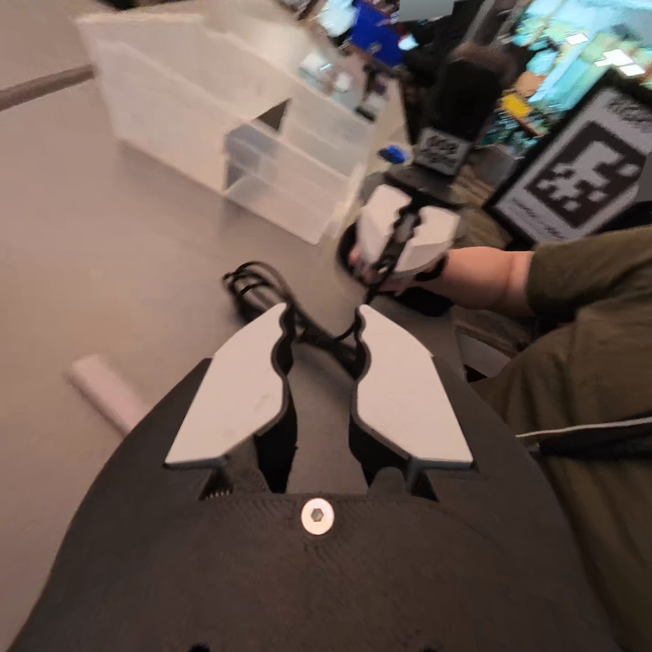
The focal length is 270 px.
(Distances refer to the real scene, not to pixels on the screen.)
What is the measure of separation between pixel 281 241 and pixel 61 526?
30.8 cm

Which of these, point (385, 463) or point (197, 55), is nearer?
point (385, 463)

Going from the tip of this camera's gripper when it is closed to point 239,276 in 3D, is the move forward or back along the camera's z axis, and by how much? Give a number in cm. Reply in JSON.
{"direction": "forward", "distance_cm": 12.2}

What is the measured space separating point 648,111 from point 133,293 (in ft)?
2.839

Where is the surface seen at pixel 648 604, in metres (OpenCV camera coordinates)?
(0.208, 0.180, 0.176)

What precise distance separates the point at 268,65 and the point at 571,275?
501 mm

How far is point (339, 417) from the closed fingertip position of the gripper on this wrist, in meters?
0.142

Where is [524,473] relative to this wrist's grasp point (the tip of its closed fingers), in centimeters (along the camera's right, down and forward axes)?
(4.4, 4.2, -8.4)

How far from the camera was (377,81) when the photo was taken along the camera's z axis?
1.255 metres

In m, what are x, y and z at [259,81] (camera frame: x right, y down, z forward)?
(-0.099, -0.366, 0.409)

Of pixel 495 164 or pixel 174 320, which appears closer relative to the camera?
pixel 174 320

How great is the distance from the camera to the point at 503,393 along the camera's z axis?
0.331 meters

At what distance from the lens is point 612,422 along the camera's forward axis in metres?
0.227

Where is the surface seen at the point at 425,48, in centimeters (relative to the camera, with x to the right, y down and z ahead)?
(52.7, -147.4, 145.0)

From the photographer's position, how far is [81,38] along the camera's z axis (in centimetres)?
41.4

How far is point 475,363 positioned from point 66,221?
2.105 feet

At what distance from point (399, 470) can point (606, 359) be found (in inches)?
11.87

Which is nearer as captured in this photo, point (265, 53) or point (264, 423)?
point (264, 423)

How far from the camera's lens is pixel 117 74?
0.889 ft

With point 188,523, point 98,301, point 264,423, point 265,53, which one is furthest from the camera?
point 265,53

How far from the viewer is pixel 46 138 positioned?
0.284 meters

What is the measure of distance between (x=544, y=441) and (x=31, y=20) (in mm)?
838

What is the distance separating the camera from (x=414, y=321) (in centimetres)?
37.4

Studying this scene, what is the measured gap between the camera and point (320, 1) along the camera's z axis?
0.744 m

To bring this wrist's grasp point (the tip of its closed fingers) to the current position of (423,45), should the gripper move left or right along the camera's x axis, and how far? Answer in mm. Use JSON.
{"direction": "right", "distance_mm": 515}

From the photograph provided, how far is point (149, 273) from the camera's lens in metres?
0.250

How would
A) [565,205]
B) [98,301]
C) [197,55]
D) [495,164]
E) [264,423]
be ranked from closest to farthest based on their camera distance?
[264,423]
[98,301]
[197,55]
[565,205]
[495,164]
